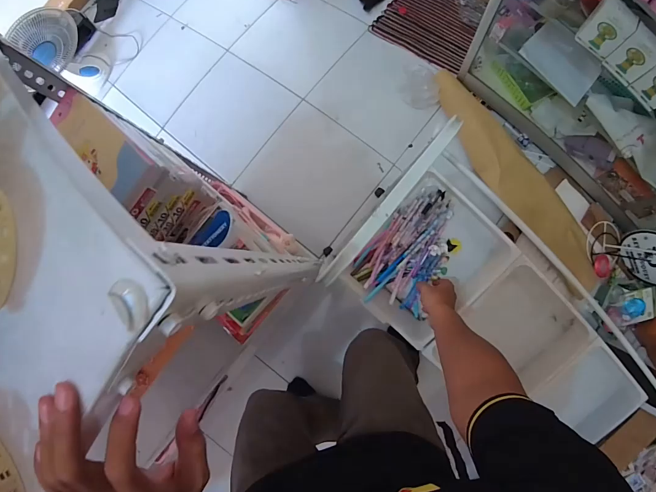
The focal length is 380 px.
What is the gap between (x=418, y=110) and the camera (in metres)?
1.224

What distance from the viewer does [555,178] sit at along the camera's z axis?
1148mm

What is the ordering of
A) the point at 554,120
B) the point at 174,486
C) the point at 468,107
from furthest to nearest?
the point at 468,107
the point at 554,120
the point at 174,486

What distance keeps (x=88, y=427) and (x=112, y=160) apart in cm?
32.9

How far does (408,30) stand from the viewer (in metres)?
1.215

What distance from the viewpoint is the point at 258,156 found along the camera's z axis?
126.2cm

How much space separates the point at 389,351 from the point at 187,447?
543 millimetres

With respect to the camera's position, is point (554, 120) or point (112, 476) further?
point (554, 120)

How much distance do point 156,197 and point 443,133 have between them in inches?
14.12

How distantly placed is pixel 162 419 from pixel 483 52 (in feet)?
4.194

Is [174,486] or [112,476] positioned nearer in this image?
[112,476]

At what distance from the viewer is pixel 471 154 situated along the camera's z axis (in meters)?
1.123

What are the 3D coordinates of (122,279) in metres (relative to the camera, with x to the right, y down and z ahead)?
(-0.096, 0.016, 0.157)

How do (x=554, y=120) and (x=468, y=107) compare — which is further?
(x=468, y=107)

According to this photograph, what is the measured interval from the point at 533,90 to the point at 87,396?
1213 mm

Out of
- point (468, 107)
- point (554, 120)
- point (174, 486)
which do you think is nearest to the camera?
point (174, 486)

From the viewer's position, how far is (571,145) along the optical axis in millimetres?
995

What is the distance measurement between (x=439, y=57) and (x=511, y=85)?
1.104 ft

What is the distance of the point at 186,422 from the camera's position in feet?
0.685

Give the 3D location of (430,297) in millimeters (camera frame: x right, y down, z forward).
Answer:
(189, 96, 681)

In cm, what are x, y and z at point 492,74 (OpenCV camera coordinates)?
(51.4, -53.3, 101.7)

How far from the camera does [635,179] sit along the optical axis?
0.864m

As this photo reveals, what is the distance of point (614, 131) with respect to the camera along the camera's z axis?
2.505ft
